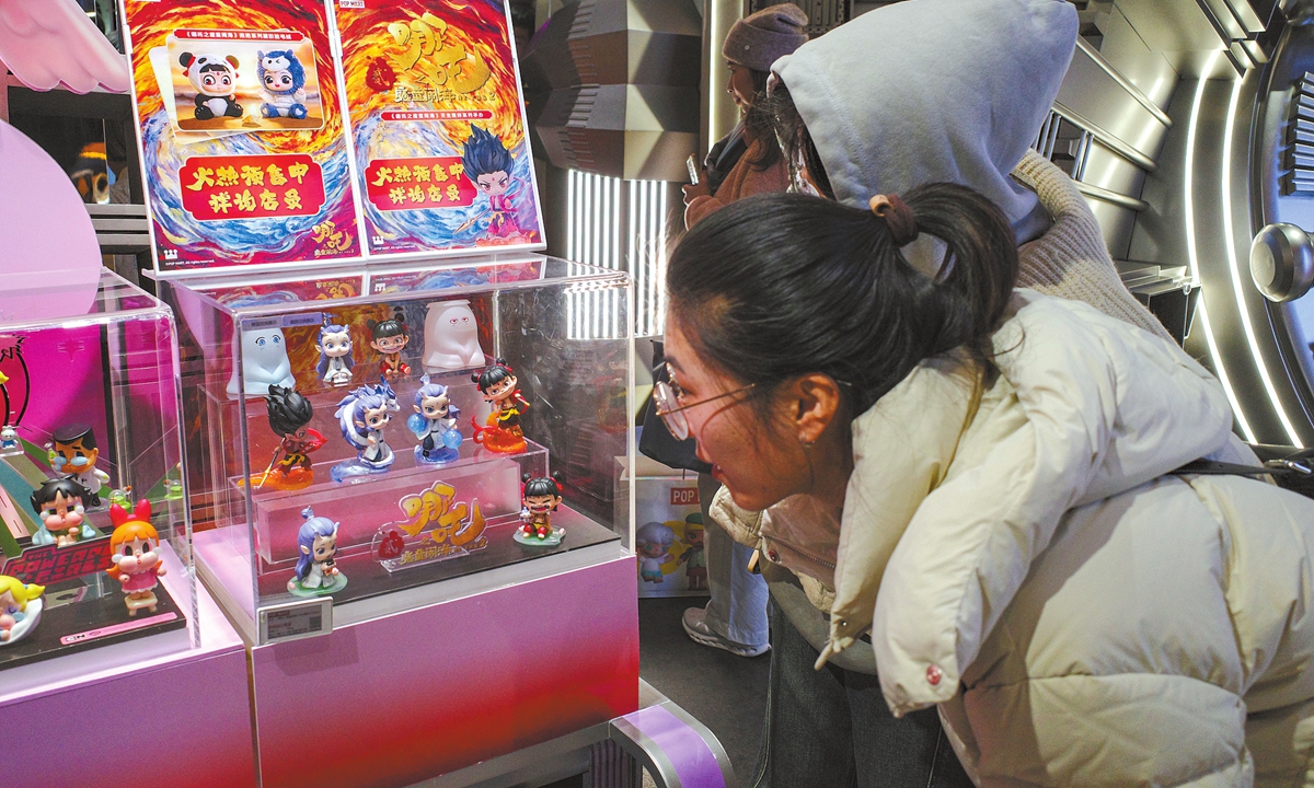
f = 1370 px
Is the toy packaging box nearer the camera than the anime character figurine at (x=136, y=556) is? (yes/no)
Answer:
no
What is the depth value of the spot at (x=1021, y=455)? Answer in feet. Reply in plain English.
Answer:
The camera is 2.9 feet from the spot at (x=1021, y=455).
Roughly how far is the spot at (x=407, y=354) from the anime character figurine at (x=136, y=556) in the actual scene? Answer in feet. Reply in plain English.
Answer:
I'd say 1.2 feet.
I want to know how far the spot at (x=407, y=354) is from the camera. Answer in feet. Reply in plain English.
Answer:
Close to 4.9 feet.
Distance of the spot at (x=1021, y=455) relative to the toy packaging box at (x=666, y=528)? Answer in feet. Reply in plain English.
Answer:
About 5.0 feet, straight-line.
How far back from the lens is the spot at (x=401, y=556)? Answer in feet. Reply in plain English.
Answer:
It's 4.7 feet away.
Depth of the spot at (x=437, y=437) from the viewer? Answer in feet. Reply in plain English.
Answer:
Approximately 4.9 feet.
